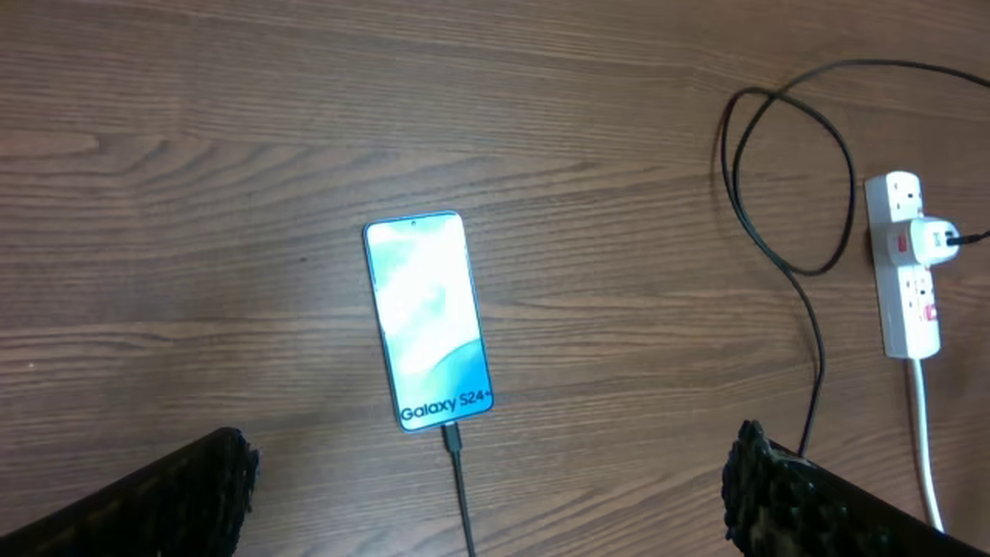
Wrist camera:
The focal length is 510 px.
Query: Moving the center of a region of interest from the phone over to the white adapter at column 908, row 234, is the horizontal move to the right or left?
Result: Right.
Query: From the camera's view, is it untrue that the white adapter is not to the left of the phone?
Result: No.
